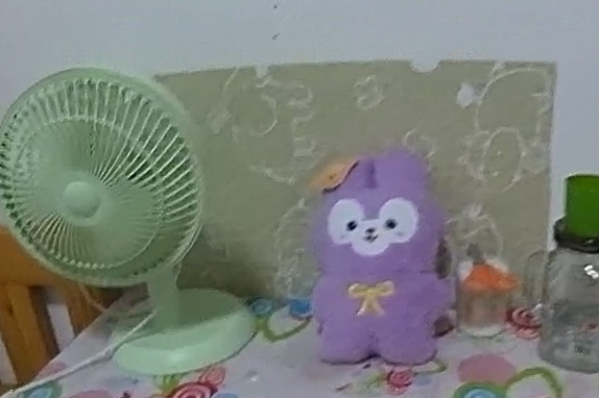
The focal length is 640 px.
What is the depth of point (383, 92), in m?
0.677
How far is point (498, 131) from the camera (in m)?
0.677
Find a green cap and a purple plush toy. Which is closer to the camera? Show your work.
Green cap: pixel (592, 198), depth ~ 55.6 cm
Purple plush toy: pixel (378, 301), depth ~ 62.8 cm
Depths: 55.6 < 62.8
Closer to the camera: green cap
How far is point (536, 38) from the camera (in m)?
0.627
